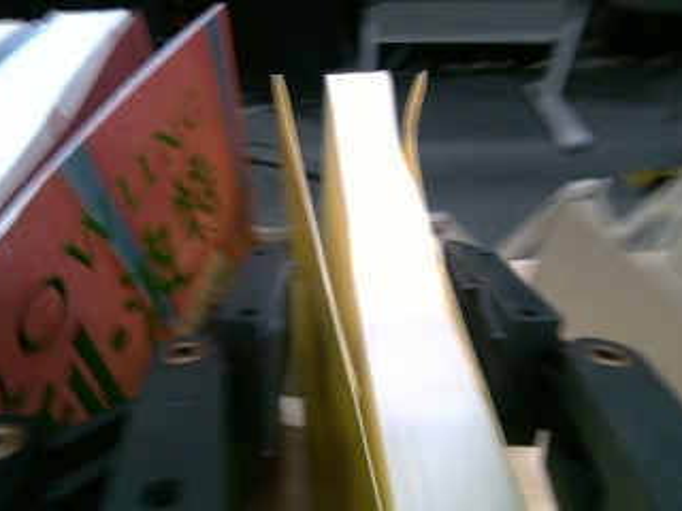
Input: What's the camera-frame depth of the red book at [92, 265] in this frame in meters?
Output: 0.08 m
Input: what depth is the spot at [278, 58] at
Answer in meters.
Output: 1.79 m
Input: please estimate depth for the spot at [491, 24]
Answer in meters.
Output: 1.73 m
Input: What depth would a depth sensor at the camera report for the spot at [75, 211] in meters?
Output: 0.07 m
